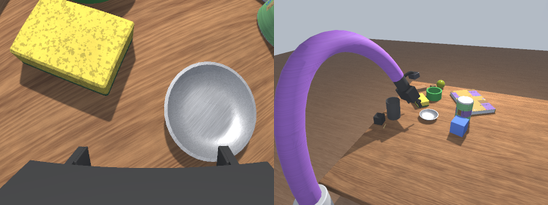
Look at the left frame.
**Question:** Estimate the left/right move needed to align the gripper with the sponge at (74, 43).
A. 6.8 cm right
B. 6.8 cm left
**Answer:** B. 6.8 cm left

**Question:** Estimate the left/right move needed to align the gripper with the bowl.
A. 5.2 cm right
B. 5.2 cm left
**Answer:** A. 5.2 cm right

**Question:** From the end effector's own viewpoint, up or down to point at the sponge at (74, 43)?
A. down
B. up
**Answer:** B. up

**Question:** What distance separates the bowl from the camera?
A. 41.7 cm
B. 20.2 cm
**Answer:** B. 20.2 cm

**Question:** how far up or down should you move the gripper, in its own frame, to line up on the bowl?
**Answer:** 0.8 cm up

